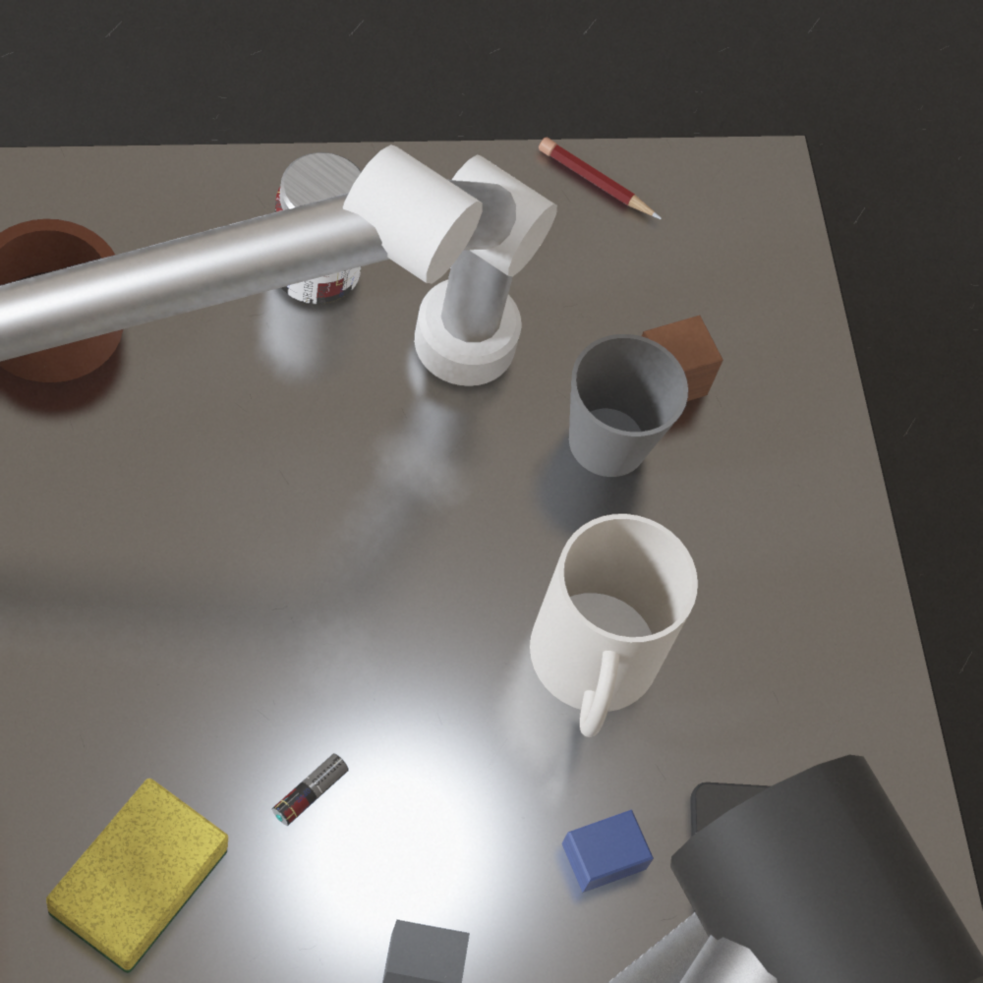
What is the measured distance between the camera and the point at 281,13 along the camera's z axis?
7.621 ft

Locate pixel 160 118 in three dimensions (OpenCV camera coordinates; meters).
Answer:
(-0.354, -0.400, 2.234)

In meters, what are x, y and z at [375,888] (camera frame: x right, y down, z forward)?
(-0.067, 0.231, 1.216)

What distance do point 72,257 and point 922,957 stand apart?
0.803 meters

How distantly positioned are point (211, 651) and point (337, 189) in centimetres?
30.3

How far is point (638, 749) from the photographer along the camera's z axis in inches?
50.35

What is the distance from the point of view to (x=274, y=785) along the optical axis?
1.237 m

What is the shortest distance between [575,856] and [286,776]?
0.178m

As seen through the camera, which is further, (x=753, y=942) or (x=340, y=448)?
(x=340, y=448)

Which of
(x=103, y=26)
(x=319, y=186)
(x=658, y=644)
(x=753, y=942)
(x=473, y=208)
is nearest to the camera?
(x=753, y=942)

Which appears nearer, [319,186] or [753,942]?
[753,942]

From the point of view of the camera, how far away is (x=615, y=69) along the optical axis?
7.713 feet

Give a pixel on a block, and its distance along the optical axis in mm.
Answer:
(607, 850), 1221 mm

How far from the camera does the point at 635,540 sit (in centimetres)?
124.9

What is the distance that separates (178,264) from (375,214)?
0.363 feet

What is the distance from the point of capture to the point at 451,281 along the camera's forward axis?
131.8 cm

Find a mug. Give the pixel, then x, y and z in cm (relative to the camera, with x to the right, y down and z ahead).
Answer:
(620, 599), at (8.2, 6.8, 131.8)

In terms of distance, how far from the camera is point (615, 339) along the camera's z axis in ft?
4.352

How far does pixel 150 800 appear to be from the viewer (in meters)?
1.194
